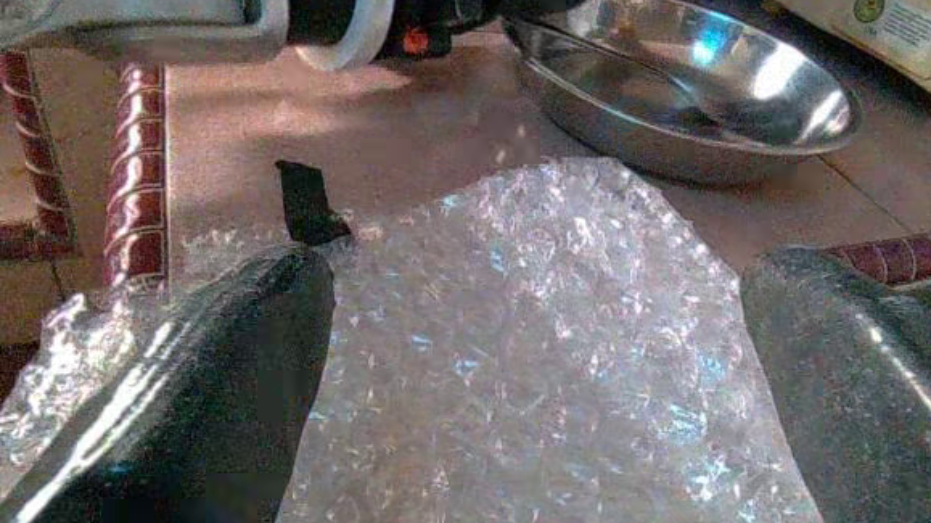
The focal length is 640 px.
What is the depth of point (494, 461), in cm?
11.8
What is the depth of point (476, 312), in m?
0.149
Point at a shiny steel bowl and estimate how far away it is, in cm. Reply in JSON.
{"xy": [666, 84], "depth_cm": 33.4}
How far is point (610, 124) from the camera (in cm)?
25.5
